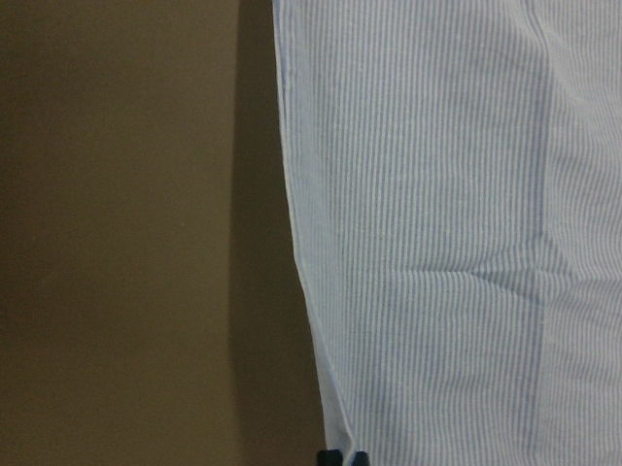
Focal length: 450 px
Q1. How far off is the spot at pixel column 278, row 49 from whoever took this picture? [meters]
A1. 0.195 m

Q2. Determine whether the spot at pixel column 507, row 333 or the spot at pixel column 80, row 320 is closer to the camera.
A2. the spot at pixel column 80, row 320

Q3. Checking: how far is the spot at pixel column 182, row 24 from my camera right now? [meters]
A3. 0.189 m

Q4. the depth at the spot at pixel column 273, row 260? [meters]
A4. 0.190 m

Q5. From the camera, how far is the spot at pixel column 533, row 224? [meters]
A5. 0.210 m

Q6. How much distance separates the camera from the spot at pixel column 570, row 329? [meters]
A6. 0.211 m

